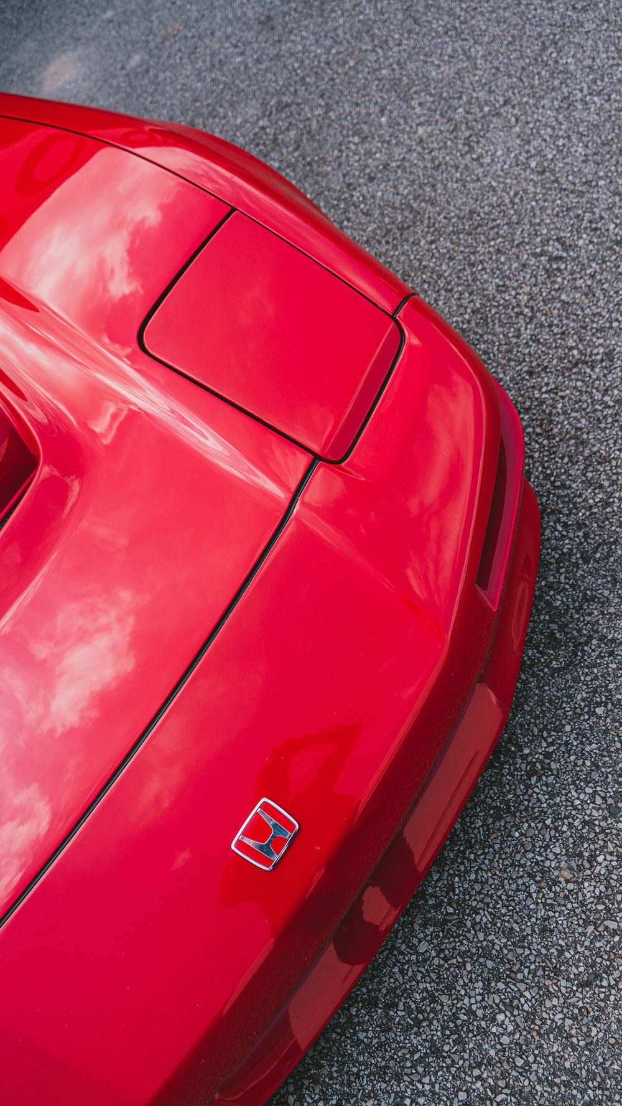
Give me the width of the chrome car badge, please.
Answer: It measures about 0.065 meters.
